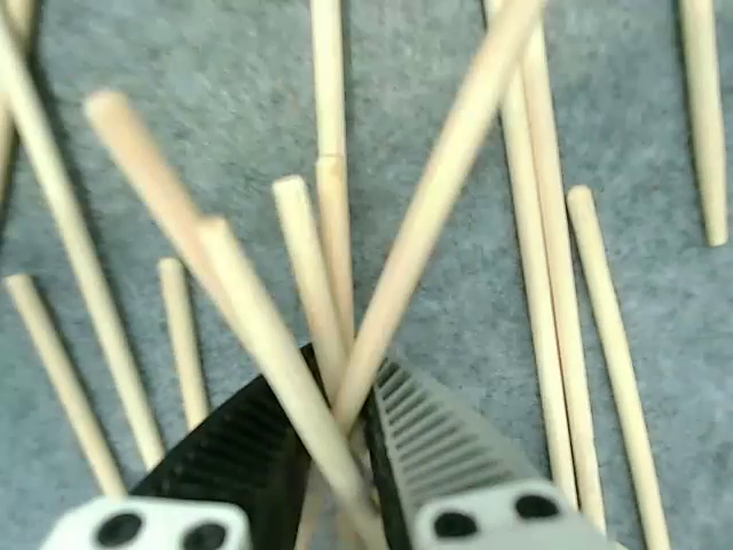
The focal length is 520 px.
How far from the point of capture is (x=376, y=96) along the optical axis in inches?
4.81

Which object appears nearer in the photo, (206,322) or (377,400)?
(377,400)

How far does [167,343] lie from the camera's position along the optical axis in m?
0.144

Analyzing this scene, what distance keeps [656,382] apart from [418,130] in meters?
0.091

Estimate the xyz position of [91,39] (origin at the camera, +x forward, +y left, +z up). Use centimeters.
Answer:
(12.3, 6.5, 5.6)

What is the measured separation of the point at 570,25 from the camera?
115 mm

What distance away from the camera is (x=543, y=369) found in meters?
0.135

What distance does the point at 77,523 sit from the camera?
0.073 meters

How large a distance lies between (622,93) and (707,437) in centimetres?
9.4

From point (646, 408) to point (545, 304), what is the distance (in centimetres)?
4.2

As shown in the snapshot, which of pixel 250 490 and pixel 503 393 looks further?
pixel 503 393

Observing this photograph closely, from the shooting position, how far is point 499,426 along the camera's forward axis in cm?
14.4

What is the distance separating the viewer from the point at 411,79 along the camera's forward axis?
12.0cm

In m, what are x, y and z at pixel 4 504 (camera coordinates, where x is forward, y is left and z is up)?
(0.163, 0.115, -0.073)

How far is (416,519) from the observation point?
7.7cm

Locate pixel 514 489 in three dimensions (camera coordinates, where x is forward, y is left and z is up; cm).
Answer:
(7.9, -2.3, -3.3)

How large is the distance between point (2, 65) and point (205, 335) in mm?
82

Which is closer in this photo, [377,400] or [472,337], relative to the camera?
[377,400]

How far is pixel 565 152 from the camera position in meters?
0.123

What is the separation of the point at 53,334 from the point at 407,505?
11.5cm

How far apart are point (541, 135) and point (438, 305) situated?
48mm

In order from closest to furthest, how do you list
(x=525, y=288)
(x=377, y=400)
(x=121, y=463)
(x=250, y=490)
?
1. (x=250, y=490)
2. (x=377, y=400)
3. (x=525, y=288)
4. (x=121, y=463)

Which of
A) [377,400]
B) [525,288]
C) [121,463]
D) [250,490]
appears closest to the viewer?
[250,490]
